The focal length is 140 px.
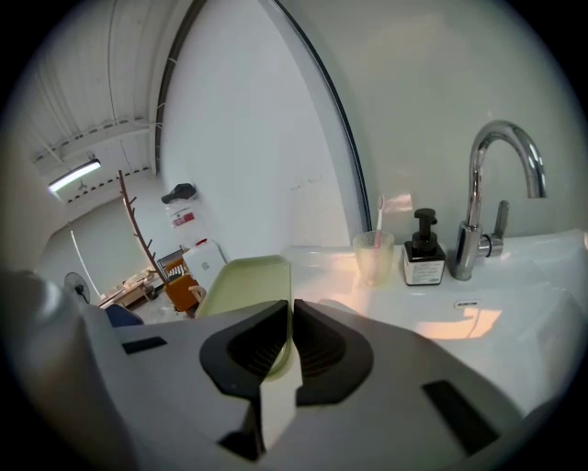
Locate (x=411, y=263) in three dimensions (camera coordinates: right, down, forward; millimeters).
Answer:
(214, 58, 205)

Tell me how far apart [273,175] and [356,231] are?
0.32 metres

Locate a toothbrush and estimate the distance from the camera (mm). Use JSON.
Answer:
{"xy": [380, 211], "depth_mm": 270}

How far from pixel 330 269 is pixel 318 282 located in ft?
0.20

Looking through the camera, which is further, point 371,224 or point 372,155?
point 371,224

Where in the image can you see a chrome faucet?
(475, 184)

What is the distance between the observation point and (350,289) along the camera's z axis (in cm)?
29.8

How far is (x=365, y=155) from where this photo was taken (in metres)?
0.38

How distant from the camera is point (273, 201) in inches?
19.34

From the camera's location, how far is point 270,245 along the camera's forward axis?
61.6 cm

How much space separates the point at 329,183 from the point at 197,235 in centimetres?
116.3

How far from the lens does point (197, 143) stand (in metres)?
0.72

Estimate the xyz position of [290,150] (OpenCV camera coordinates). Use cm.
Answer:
(-0.8, -23.3, 36.4)

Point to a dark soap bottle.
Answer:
(424,257)

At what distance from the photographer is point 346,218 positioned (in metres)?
0.35

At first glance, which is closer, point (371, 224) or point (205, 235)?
point (371, 224)

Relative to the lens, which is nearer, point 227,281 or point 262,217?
point 227,281

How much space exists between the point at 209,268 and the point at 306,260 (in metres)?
0.98

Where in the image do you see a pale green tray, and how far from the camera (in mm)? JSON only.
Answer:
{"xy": [242, 286], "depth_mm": 140}

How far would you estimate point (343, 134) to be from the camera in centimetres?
36.5

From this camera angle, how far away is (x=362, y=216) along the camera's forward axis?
428 mm

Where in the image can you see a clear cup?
(374,258)
